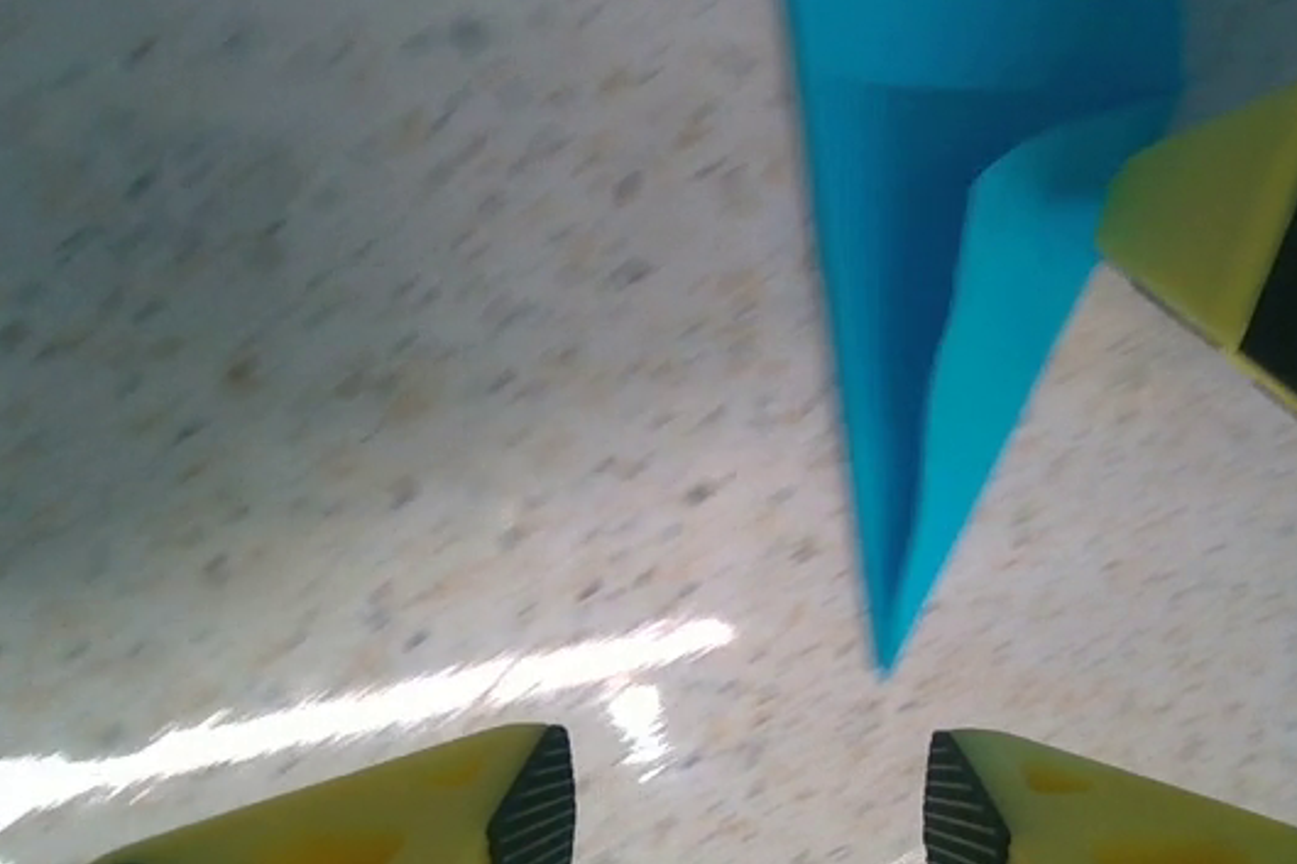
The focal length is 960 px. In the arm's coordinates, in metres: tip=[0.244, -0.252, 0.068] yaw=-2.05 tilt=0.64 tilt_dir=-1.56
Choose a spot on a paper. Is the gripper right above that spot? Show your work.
Paper: pixel (984, 1)
Spot straight below the gripper: (539, 592)
Gap right in the image: about 0.083 m
Gap up in the image: about 0.092 m
Image right, in the arm's axes = (cos(yaw), sin(yaw)) = (cos(-2.05), sin(-2.05)) = (-0.461, -0.887)
Image up, in the arm's axes = (-sin(yaw), cos(yaw)) = (0.887, -0.461)
Move = gap right * image right + gap up * image up = 0.083 * (-0.461, -0.887) + 0.092 * (0.887, -0.461) = (0.043, -0.116) m
New position = tip + move = (0.244, -0.252) + (0.043, -0.116) = (0.287, -0.368) m
Distance to move = sqrt(0.043^2 + (-0.116)^2) = 0.124 m
Lined up (within 0.02 m)? 0.124 >= 0.02, so no
